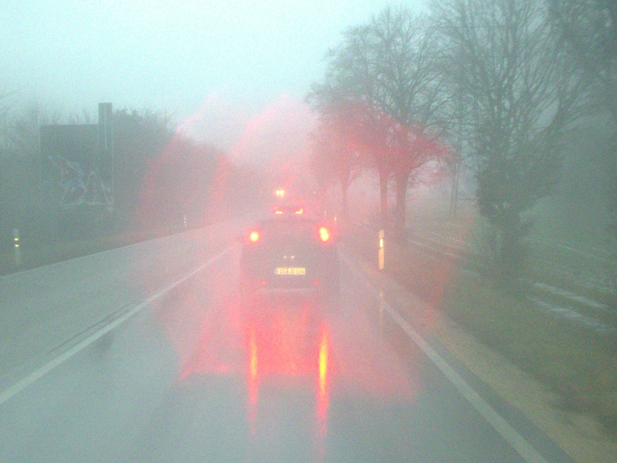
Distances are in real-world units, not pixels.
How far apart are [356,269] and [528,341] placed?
5907 millimetres

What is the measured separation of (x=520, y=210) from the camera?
35411 mm

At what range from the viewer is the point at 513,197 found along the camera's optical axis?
3521 cm

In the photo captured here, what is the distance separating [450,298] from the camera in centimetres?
2294

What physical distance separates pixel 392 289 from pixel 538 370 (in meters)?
20.7

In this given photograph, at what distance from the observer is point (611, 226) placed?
23042 mm

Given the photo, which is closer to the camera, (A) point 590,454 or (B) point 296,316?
(A) point 590,454

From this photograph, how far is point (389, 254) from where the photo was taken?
33.9 meters

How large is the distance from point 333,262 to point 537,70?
13492 millimetres

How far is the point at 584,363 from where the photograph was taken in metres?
13.4

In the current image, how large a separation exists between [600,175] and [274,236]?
19.3 feet

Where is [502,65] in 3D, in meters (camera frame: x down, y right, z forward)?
(-4.00, 4.73, 33.25)

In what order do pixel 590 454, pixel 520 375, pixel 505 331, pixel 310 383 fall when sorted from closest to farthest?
pixel 590 454 < pixel 520 375 < pixel 505 331 < pixel 310 383

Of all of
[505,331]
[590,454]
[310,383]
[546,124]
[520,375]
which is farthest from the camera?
[546,124]

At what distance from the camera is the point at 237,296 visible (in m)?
21.3

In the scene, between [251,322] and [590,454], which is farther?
[251,322]

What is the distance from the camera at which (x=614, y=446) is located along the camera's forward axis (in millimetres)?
9209

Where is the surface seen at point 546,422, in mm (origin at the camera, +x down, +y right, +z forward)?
(1401, 1751, 10069)

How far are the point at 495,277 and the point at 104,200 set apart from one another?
27.9 meters

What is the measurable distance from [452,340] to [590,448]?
747 cm

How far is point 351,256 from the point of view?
21325 millimetres

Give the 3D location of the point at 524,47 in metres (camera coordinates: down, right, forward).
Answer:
(-4.40, 5.19, 32.89)
